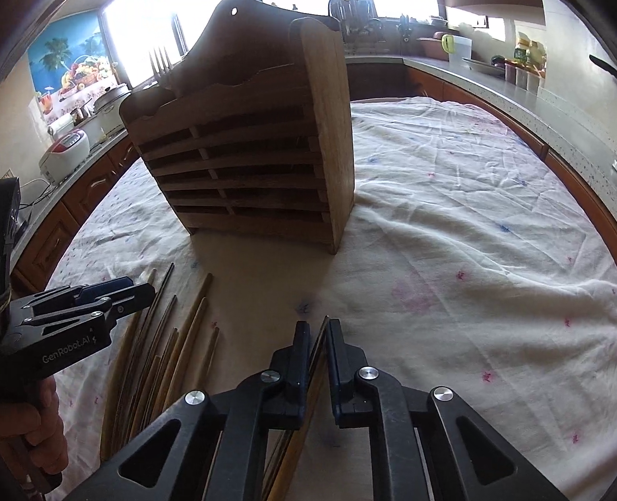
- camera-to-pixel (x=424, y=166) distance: 21.1 cm.
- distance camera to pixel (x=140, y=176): 36.8 cm.
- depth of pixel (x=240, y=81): 9.8 cm.
